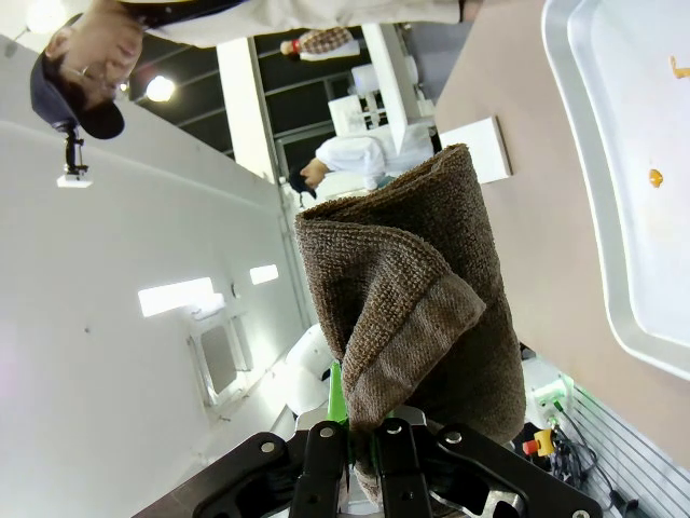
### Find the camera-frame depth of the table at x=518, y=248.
~67.7 centimeters.

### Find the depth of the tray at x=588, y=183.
~33.8 centimeters.

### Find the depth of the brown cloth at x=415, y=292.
~11.0 centimeters.

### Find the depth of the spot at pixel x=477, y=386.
~13.7 centimeters.

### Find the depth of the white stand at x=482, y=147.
~64.5 centimeters.

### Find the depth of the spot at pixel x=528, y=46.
~41.1 centimeters.

